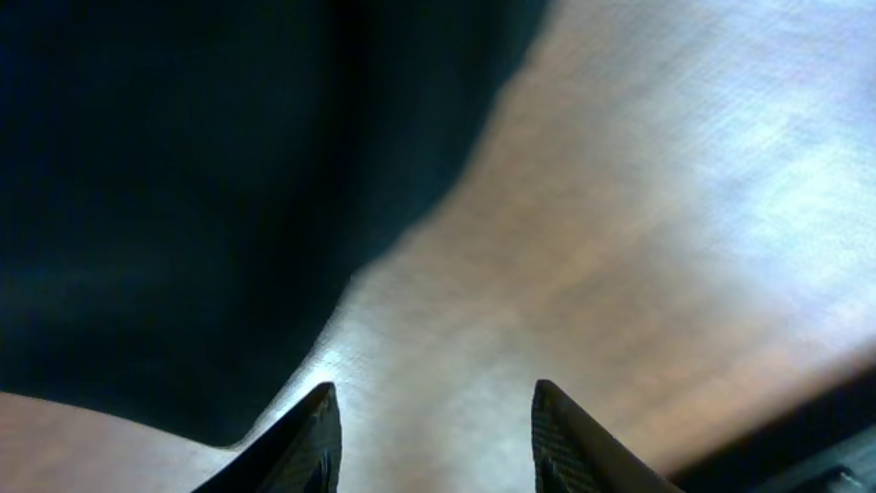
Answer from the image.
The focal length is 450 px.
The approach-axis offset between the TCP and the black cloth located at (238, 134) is 0.029 meters.
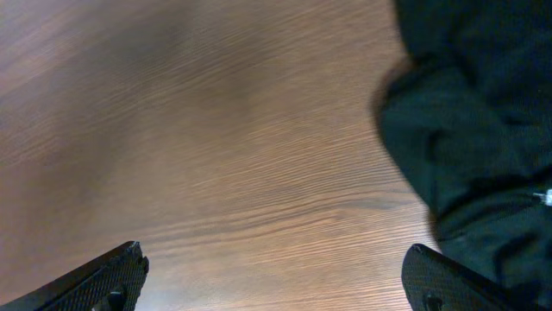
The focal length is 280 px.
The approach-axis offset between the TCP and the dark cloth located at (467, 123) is 0.154 meters.
